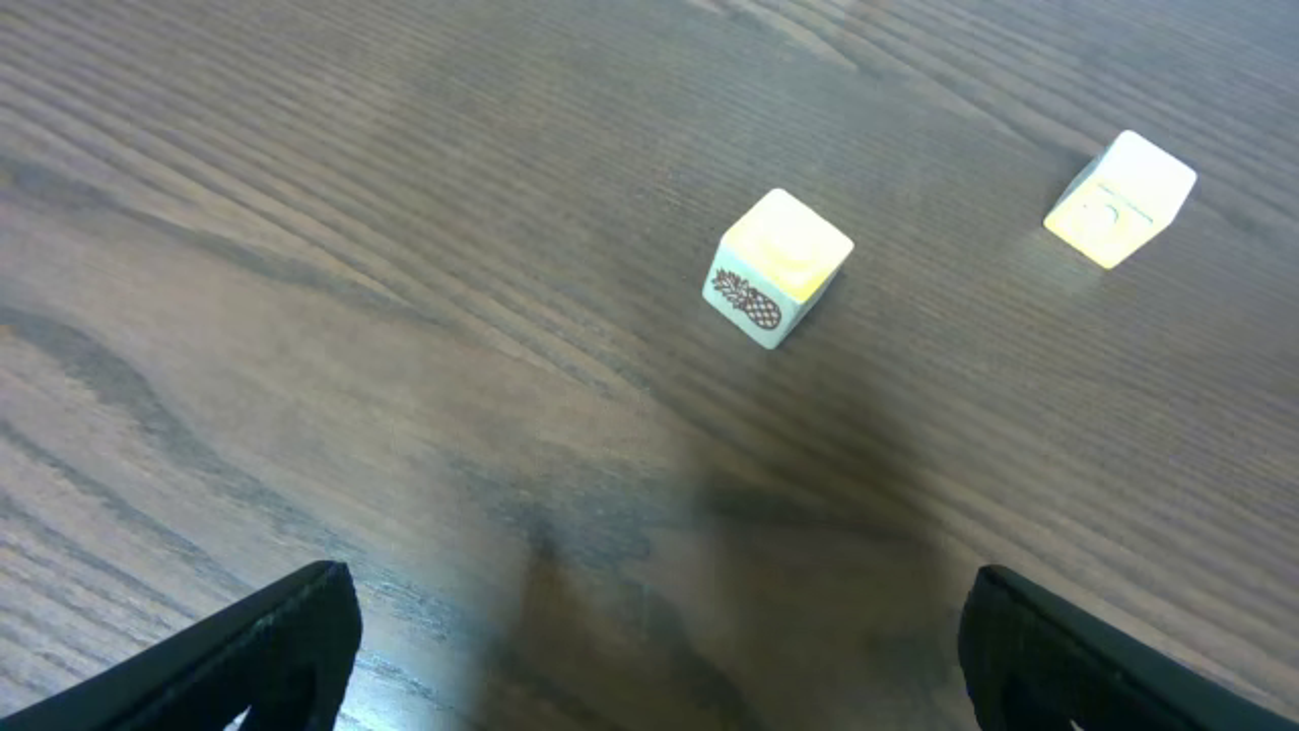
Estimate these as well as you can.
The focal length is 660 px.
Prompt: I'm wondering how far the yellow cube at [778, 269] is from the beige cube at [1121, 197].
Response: 0.132 m

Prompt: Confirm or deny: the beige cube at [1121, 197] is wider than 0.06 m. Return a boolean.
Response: False

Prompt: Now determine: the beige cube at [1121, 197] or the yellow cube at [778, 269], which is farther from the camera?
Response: The beige cube

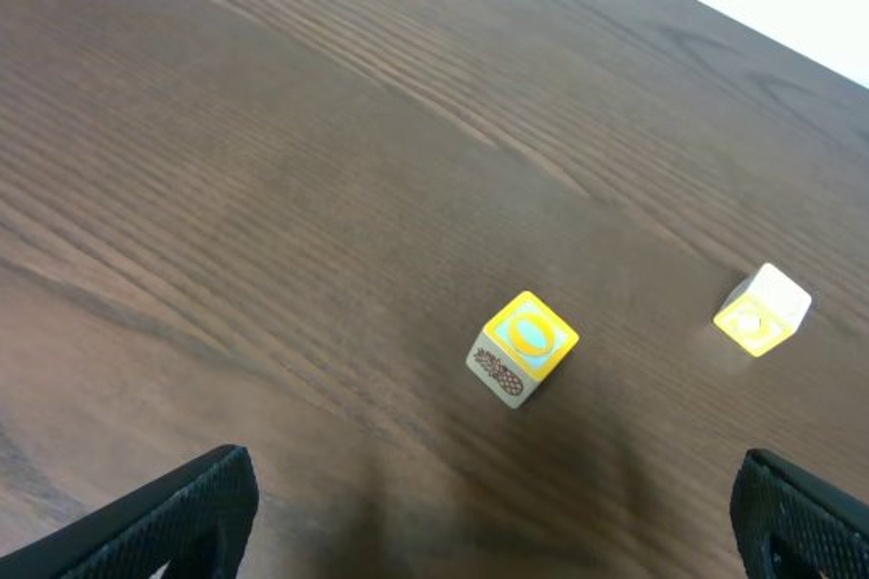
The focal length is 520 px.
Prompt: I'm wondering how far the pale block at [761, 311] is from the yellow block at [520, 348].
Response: 0.133 m

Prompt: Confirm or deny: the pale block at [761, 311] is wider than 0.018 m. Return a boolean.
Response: True

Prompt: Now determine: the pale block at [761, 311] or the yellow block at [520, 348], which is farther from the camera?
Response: The pale block

